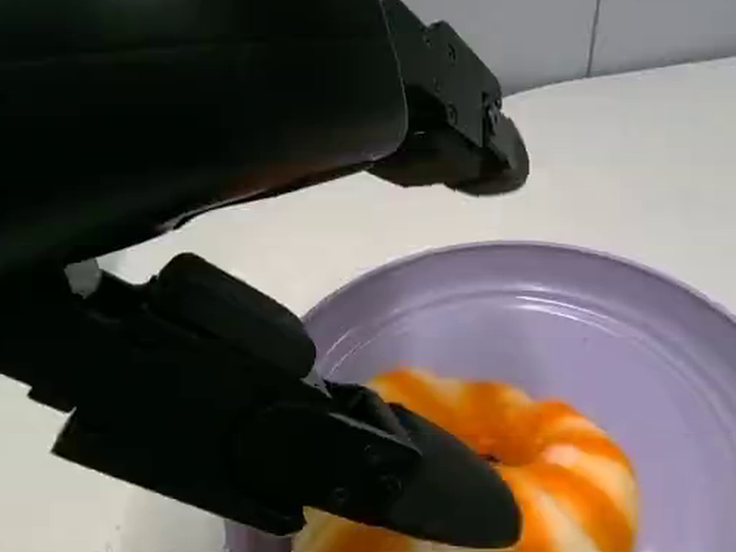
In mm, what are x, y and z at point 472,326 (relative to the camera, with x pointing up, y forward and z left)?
(-22, 246, -45)

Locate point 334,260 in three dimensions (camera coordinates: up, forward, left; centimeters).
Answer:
(0.8, 30.2, 1.7)

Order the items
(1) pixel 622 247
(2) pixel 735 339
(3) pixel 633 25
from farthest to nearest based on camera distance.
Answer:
(3) pixel 633 25 > (1) pixel 622 247 > (2) pixel 735 339

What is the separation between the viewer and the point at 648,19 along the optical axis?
1.220 feet

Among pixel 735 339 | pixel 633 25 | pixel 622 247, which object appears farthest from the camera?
pixel 633 25

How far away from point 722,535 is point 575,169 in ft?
0.71

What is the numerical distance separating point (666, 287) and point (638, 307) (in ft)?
0.05

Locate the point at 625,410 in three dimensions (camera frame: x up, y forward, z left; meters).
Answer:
(-0.050, 0.206, -0.095)

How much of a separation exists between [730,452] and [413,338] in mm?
125

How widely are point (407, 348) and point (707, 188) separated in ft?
0.63

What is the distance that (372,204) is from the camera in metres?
0.34

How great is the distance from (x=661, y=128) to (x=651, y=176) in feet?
0.18

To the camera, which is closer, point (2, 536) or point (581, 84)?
point (2, 536)

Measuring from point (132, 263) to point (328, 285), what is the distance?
0.12 metres

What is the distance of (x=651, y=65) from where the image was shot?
39.8 cm

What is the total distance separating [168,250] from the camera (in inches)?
13.24

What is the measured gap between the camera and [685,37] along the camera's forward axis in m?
0.38

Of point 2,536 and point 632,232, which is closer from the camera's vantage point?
point 2,536

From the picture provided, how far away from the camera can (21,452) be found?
0.25 m

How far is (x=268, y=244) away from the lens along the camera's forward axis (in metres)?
0.32

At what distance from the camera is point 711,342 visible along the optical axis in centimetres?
20.7

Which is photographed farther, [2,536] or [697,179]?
[697,179]

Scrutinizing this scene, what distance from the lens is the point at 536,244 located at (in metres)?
0.25
